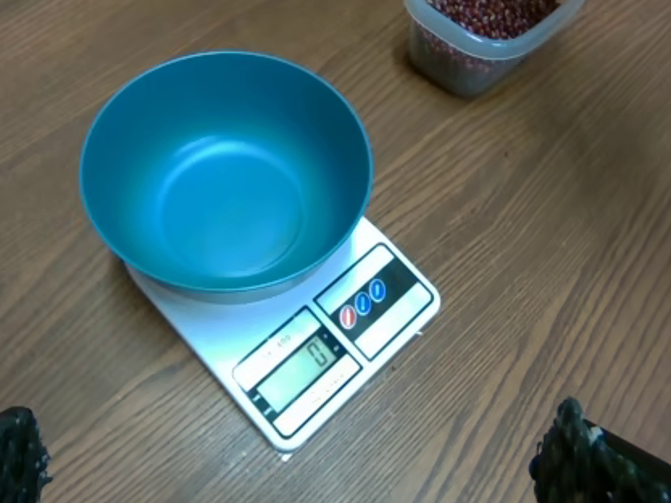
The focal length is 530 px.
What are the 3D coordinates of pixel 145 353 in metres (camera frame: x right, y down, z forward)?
(-0.127, 0.069, 0.342)

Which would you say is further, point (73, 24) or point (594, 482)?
point (73, 24)

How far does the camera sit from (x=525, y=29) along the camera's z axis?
457mm

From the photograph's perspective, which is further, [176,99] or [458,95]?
[458,95]

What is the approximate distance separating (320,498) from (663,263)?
0.32 m

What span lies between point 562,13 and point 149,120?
0.35m

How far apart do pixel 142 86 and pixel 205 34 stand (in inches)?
7.63

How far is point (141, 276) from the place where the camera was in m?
0.34

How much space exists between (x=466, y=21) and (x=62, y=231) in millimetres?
374

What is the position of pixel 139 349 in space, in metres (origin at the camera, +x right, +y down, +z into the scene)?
(-0.132, 0.066, 0.344)

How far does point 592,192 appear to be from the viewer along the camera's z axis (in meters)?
0.45

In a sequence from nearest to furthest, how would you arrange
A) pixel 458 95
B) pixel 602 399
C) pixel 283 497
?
pixel 283 497, pixel 602 399, pixel 458 95

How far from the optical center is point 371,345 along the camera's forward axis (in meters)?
0.35

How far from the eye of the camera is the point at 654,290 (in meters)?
0.41

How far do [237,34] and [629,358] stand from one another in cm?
42.5

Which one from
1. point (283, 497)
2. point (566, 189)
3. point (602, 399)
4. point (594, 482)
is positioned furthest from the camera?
point (566, 189)

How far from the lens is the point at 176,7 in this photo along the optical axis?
0.50 meters

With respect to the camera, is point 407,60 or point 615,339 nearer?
point 615,339

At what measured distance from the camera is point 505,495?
1.088 feet

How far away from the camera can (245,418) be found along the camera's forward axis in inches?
13.07

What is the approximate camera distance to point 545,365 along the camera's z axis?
37.4 cm

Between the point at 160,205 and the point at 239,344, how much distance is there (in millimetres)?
108

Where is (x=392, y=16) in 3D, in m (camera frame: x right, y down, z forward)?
(0.056, -0.232, 0.521)
